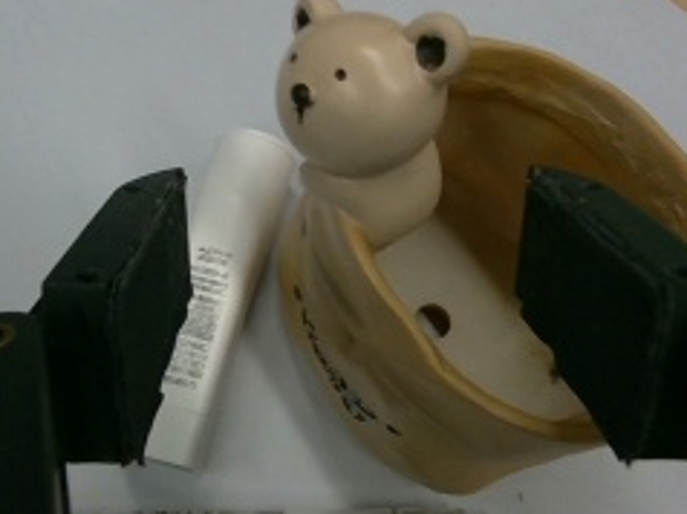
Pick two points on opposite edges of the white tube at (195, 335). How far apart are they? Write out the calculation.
Real size ≈ 8.7 cm
Edge pixels: (154, 461), (262, 135)
Size in the image = sqrt((262 - 154)^2 + (461 - 135)^2) = 343 px
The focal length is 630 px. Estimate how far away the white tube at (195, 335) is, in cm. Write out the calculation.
Distance from the camera = focal length * real size / size in the image = 630 * 8.7 / 343 = 16.0 cm
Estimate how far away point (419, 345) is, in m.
0.078
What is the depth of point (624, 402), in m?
0.074
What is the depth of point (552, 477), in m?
0.158
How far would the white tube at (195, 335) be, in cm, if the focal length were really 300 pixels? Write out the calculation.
Distance from the camera = focal length * real size / size in the image = 300 * 8.7 / 343 = 7.6 cm
